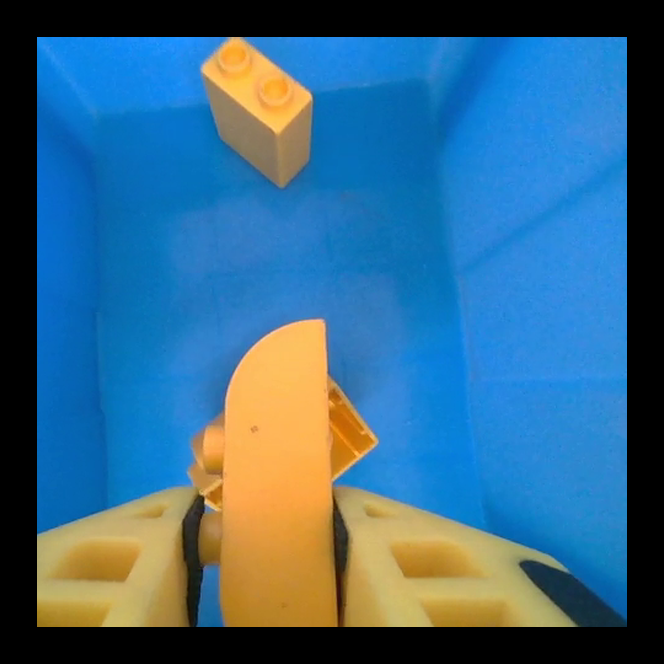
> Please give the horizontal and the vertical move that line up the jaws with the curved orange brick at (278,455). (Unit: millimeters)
2 mm right and 16 mm up
